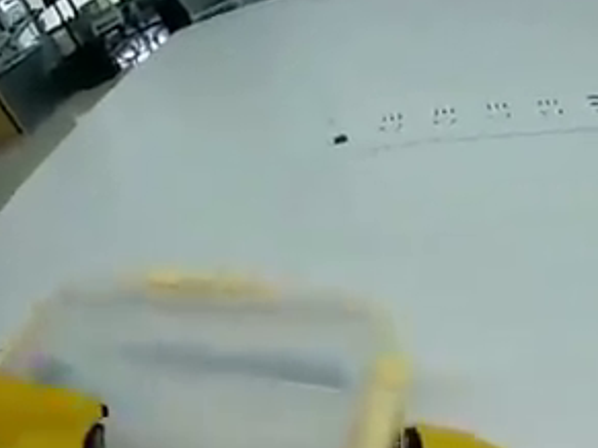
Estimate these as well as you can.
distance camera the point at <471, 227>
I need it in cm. 23 centimetres
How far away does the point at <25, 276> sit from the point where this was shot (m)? 0.37 metres
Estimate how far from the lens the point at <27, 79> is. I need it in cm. 353 centimetres
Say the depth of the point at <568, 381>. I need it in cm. 15 centimetres
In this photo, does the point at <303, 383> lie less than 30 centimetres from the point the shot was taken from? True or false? True
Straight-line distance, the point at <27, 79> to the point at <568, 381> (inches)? 183 inches
